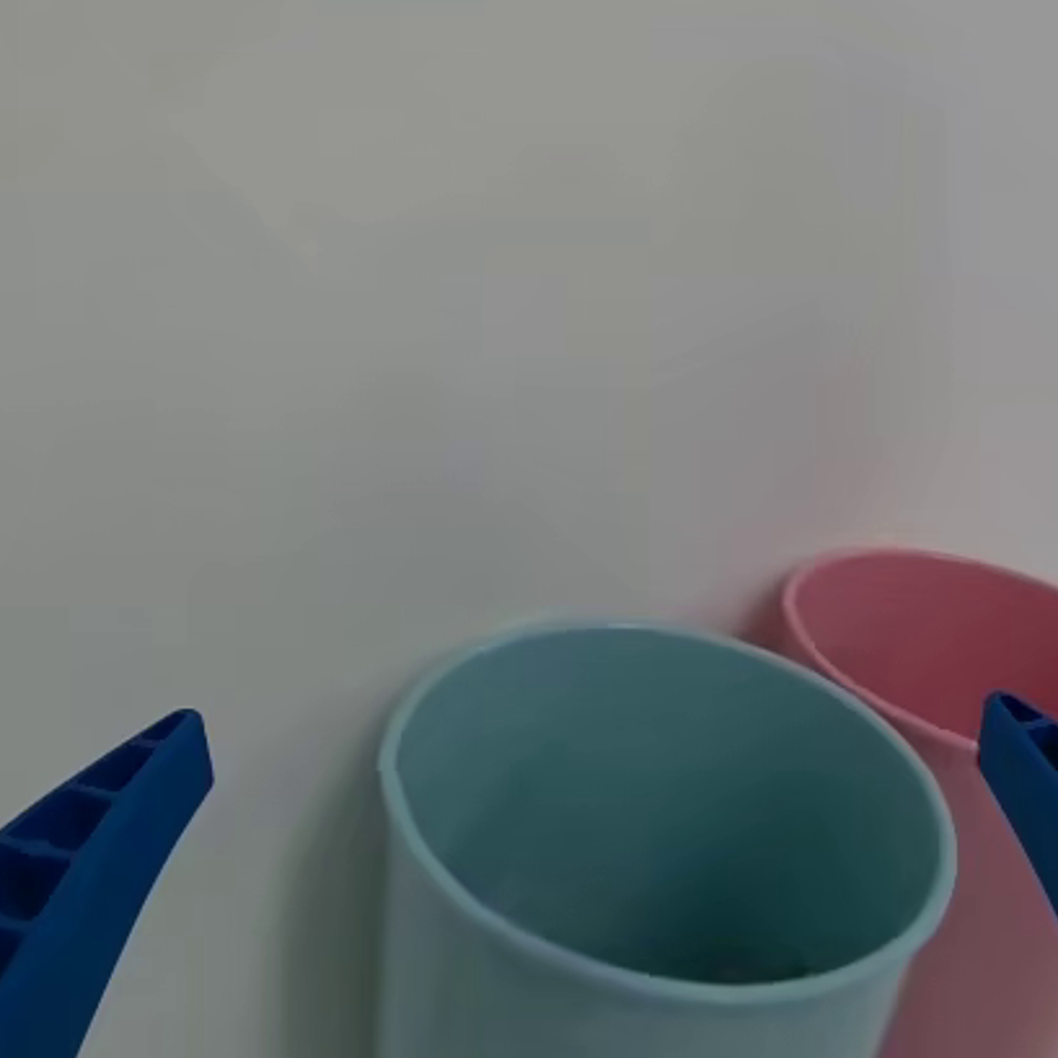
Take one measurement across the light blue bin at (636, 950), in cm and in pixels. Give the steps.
Real span ~ 13.5 cm
Opposite edges: (386, 943), (911, 958)
Span in pixels = sqrt((911 - 386)**2 + (958 - 943)**2) = 525 px
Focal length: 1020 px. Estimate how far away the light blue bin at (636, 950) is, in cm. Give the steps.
Depth = focal length * real span / span in pixels = 1020 * 13.5 / 525 = 26.2 cm
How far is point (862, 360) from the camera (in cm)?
42.3
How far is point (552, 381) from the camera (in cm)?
32.8
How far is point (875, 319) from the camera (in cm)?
41.9
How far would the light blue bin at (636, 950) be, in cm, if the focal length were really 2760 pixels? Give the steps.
Depth = focal length * real span / span in pixels = 2760 * 13.5 / 525 = 71.0 cm
